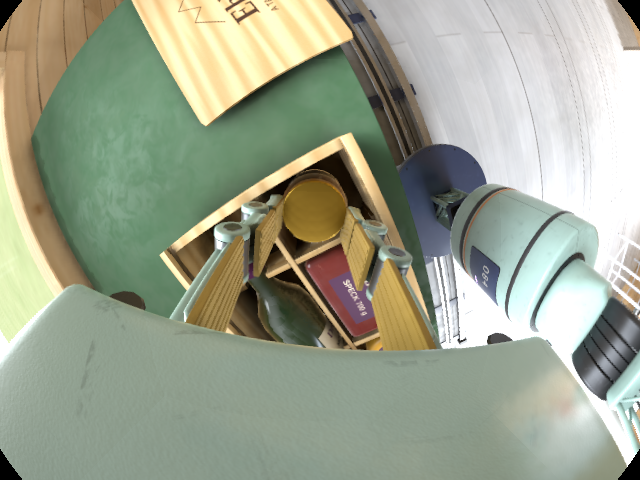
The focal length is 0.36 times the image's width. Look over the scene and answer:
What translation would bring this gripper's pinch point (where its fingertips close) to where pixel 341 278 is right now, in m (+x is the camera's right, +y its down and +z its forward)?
(0.030, 0.056, 0.057)

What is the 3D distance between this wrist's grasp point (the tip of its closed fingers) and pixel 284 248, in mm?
58

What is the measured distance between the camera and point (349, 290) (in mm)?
263

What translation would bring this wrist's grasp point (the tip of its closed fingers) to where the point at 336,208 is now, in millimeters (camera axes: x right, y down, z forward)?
(21, -16, 8)

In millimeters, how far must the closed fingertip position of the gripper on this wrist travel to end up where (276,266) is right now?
86

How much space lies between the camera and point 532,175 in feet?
3.35

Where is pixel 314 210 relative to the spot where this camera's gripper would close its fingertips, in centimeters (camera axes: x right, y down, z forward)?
(0.1, -1.4, 0.9)

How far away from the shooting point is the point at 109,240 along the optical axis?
300 millimetres

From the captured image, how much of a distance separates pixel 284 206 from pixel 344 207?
5.5cm

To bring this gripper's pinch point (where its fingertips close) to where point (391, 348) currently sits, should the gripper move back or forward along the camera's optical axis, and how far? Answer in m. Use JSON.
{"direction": "back", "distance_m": 0.109}

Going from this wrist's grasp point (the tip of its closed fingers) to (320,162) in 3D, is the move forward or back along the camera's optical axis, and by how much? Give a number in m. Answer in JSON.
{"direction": "forward", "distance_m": 0.062}

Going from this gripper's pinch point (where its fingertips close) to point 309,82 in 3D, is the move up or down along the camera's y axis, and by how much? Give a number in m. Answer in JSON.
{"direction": "up", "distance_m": 0.172}

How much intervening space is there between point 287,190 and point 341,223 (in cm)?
6.1

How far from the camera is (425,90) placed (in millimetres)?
874

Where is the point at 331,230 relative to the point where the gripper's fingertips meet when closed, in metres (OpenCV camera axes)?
(0.017, 0.004, 0.017)

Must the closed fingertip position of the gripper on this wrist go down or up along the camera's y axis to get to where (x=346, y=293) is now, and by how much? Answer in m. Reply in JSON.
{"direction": "down", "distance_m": 0.076}

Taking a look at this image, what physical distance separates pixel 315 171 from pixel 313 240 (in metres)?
0.07

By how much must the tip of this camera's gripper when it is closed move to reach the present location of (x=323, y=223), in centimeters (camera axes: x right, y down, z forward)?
(0.9, -0.3, 1.4)

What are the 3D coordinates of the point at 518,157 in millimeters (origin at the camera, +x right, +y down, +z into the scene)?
(1224, -509, 983)

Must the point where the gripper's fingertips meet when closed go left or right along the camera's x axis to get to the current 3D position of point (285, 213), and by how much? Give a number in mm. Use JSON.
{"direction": "left", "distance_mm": 26}
